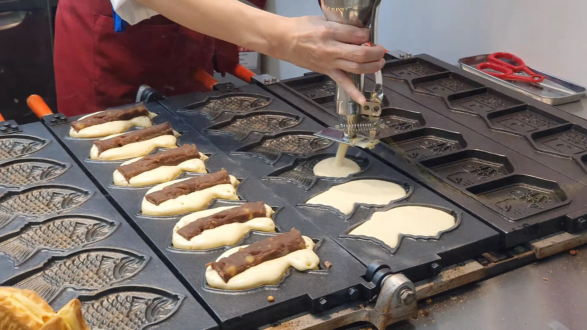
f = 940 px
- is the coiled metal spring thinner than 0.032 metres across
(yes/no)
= yes
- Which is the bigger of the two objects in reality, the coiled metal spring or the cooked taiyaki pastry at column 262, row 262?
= cooked taiyaki pastry
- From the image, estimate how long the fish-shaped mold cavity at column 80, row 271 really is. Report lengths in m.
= 0.18
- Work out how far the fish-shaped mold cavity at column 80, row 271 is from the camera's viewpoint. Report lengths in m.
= 1.11
